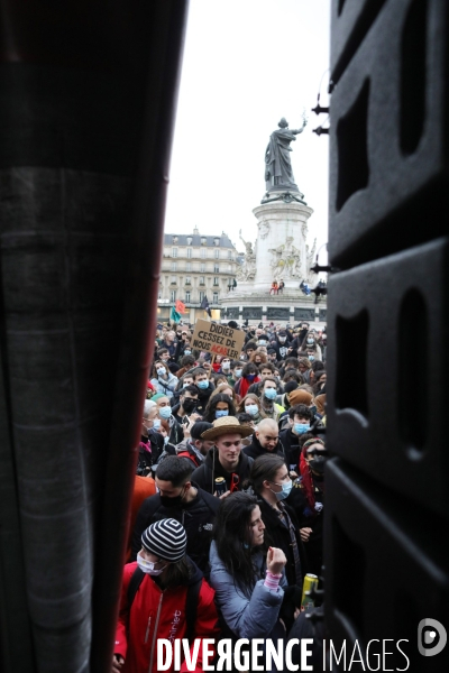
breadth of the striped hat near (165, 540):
0.20 m
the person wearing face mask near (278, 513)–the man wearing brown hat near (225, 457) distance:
0.76 m
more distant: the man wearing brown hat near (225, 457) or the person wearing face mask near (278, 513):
the man wearing brown hat
